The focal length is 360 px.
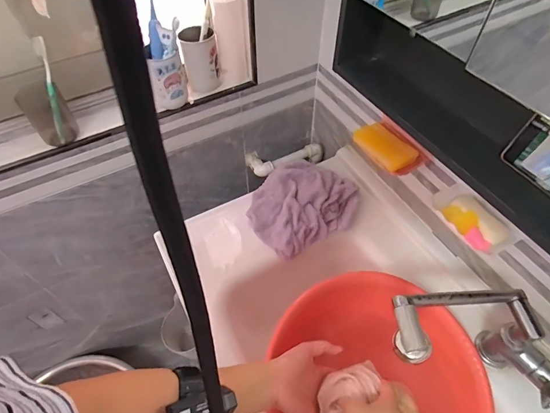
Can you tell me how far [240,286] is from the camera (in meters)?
0.75

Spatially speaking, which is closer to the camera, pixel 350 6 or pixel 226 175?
pixel 350 6

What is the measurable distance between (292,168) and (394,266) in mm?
309

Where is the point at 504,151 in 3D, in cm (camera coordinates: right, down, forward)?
(30.9, -7.4, 49.2)

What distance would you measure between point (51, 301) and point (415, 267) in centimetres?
99.8

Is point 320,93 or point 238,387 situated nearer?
point 238,387

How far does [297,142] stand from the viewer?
109.8cm

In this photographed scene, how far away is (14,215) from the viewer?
0.78 m

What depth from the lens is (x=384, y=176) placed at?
821mm

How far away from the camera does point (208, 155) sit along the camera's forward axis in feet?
3.14

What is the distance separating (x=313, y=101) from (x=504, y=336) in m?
0.70

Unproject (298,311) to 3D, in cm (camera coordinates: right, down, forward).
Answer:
(4.0, 17.6, 60.9)

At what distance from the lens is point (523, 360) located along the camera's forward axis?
0.55 m

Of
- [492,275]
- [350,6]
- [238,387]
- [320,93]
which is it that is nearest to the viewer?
[238,387]

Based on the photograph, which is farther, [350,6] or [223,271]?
[223,271]

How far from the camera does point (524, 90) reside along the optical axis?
1800 mm

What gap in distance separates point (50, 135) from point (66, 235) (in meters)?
0.25

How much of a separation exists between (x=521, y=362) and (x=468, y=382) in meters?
0.10

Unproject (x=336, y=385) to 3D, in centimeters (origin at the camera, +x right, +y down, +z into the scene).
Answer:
(8.1, 23.4, 47.6)

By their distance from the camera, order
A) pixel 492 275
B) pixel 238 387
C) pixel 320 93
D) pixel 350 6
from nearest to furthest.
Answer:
pixel 238 387 < pixel 350 6 < pixel 492 275 < pixel 320 93

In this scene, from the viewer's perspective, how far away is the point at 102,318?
1.25 metres

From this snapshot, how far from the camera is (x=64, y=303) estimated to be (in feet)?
3.52

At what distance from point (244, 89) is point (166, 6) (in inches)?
9.86
